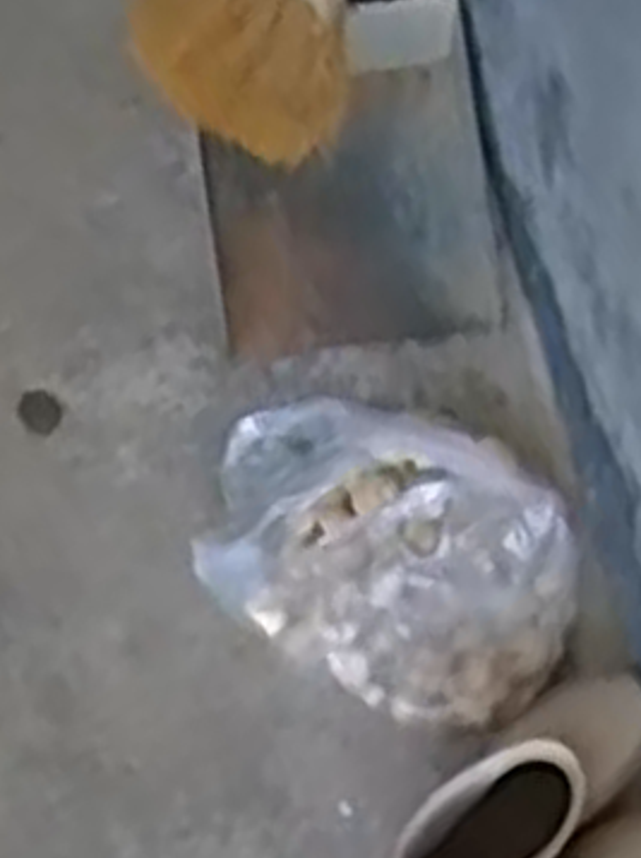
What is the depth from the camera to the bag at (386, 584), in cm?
117.8
